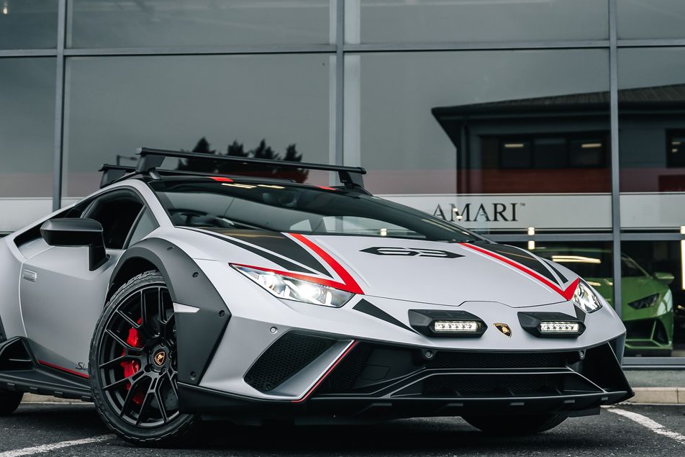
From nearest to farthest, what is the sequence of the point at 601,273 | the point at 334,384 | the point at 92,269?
the point at 334,384
the point at 92,269
the point at 601,273

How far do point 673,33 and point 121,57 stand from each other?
546 cm

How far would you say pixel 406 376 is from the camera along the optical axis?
4094 mm

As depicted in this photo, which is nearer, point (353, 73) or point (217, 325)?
point (217, 325)

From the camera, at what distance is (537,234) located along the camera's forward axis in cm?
1015

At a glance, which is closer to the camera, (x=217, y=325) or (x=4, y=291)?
(x=217, y=325)

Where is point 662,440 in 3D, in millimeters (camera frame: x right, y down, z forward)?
(1480, 980, 4943)

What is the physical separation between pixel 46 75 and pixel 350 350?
308 inches

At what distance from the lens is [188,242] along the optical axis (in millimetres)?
4565

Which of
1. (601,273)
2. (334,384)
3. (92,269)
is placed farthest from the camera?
(601,273)

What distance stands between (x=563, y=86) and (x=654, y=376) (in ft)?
9.62

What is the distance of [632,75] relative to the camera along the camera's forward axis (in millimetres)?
10283

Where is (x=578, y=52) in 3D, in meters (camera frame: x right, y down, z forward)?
(2.30, -1.71, 10.40)

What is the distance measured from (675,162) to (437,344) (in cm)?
665

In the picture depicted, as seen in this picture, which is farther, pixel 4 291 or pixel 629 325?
pixel 629 325

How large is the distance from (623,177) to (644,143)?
0.38 meters

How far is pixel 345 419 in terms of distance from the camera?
162 inches

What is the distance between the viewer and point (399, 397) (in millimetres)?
4070

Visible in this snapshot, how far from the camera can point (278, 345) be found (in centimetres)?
410

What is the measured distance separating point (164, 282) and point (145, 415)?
0.55 m

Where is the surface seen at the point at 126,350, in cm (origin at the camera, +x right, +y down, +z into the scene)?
(-92, 52, 466)

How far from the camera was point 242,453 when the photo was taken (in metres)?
4.35

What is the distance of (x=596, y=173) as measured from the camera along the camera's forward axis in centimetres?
1021
